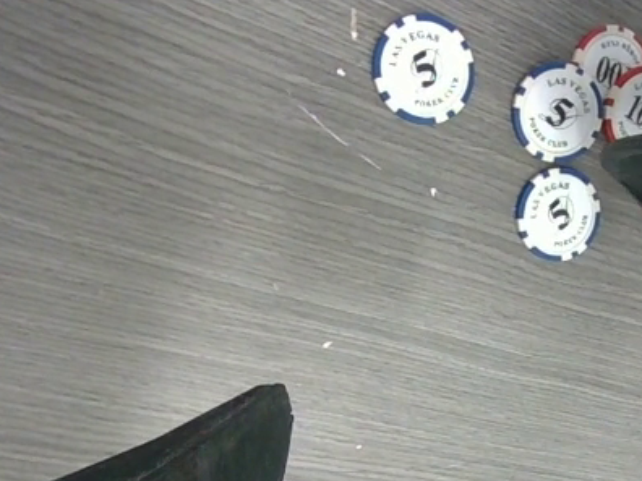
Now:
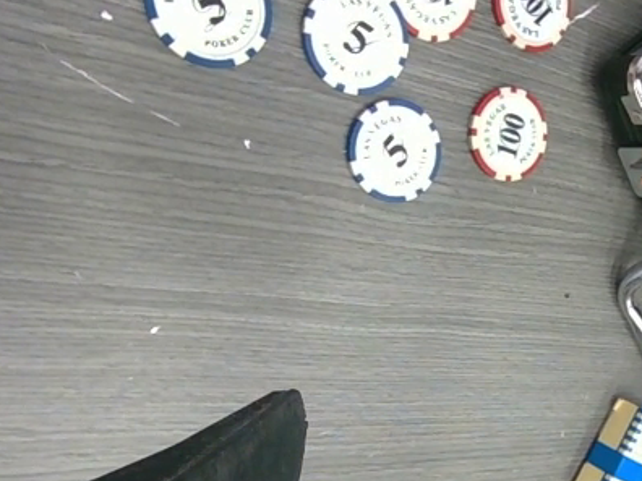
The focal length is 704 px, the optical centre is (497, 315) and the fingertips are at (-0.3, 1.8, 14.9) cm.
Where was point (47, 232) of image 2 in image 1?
[260, 246]
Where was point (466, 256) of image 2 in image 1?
[606, 320]
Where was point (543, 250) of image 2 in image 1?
out of view
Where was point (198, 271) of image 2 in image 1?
[373, 298]
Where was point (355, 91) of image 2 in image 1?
[551, 158]
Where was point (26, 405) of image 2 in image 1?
[212, 393]
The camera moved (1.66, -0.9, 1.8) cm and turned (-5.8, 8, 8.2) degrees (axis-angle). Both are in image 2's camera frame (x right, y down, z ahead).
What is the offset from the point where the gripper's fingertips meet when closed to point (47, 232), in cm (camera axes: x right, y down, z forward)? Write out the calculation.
Same point in image 1: (260, 246)
Lens distortion: small
Without the rotation = (260, 246) rotated by (5.8, -8, -8.2) degrees = (127, 211)
Shift in x = 127 − 47 = 80 px
Pixels from centre = 127 − 497 = -370 px
Depth = (focal length × move right − pixels from centre × move ahead) ÷ shift = (704 × 1.66 − (-370) × 1.8) ÷ 80 = (1168.64 − (-666)) ÷ 80 = 1834.64 ÷ 80 = 22.9 cm
Right of the camera ≈ -14.8 cm
Down from the camera ≈ -2.8 cm
Offset = (right, down, depth) − fingertips = (-14.8, -2.8, 22.9) − (-0.3, 1.8, 14.9) = (-14.5, -4.6, 8.0) cm
If I closed now, would that point be between the fingertips? no
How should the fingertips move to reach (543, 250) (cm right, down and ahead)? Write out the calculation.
Same point in image 1: out of view, so can't triangulate
Estimated depth ≈ 33.3 cm
Right of the camera = (x − centre x) × depth ÷ focal length = (543 − 497) × 33.3 ÷ 704 = 2.2 cm
Down from the camera = (y − centre y) × depth ÷ focal length = (250 − 315) × 33.3 ÷ 704 = -3.1 cm
Offset = (right, down, depth) − fingertips = (2.2, -3.1, 33.3) − (-0.3, 1.8, 14.9) = (2.5, -4.9, 18.4) cm
If I closed now, would that point be between the fingertips? no
